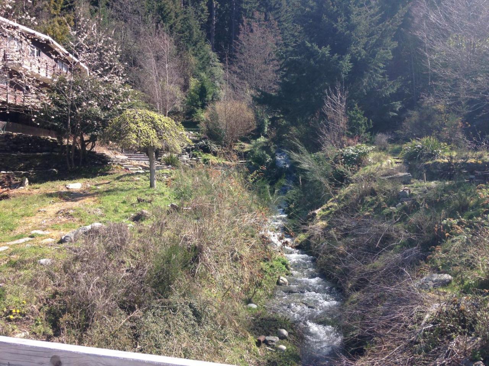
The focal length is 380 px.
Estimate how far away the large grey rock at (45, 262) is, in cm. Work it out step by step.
Endpoints: (37, 262), (51, 261)
Actual size ≈ 25.4 cm
Size in pixels = √((51 - 37)² + (262 - 261)²) = 14 px
Distance = focal length · actual size / size in pixels = 380 · 25.4 / 14 = 689.4 cm
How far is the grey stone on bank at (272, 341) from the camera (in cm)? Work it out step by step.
Endpoints: (264, 339), (279, 341)
Actual size ≈ 27.1 cm
Size in pixels = √((279 - 264)² + (341 - 339)²) = 15 px
Distance = focal length · actual size / size in pixels = 380 · 27.1 / 15 = 686.5 cm
